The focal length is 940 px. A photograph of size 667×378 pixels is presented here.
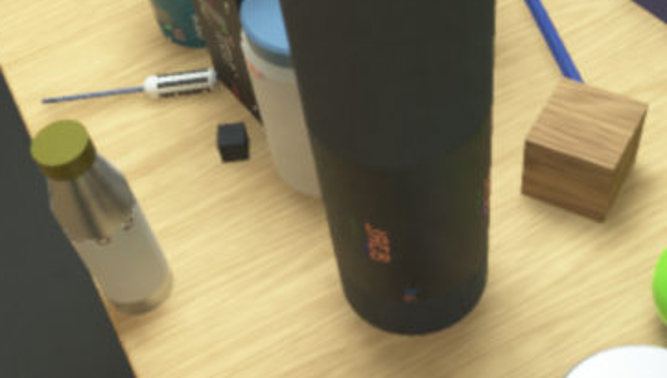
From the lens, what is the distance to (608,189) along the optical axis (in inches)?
21.22

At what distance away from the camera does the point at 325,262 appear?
1.882 feet

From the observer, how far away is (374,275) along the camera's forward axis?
1.611 ft

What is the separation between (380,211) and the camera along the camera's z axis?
1.445 feet

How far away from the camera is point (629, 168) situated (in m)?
0.579

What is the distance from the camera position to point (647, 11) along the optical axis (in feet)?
2.179
